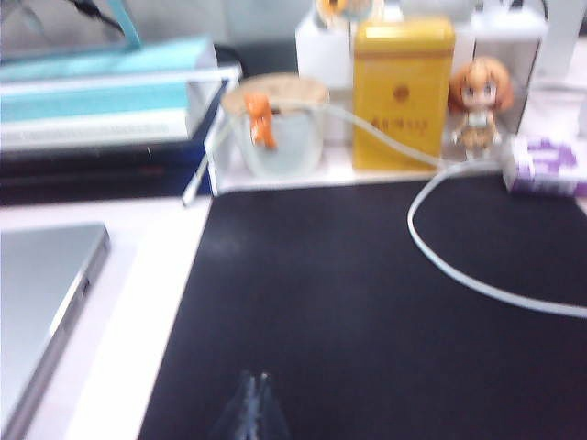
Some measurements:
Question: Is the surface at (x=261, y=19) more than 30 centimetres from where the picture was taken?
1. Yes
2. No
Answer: 1.

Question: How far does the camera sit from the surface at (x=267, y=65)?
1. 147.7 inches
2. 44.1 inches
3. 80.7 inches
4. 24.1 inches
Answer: 4.

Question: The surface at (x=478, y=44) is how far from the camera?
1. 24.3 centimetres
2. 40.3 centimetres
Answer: 2.

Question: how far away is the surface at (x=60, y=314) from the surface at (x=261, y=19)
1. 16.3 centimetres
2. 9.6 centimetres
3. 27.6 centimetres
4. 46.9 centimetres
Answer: 4.

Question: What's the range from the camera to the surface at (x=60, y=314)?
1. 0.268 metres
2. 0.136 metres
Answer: 1.

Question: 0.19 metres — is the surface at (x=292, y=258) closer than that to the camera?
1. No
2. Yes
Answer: 1.

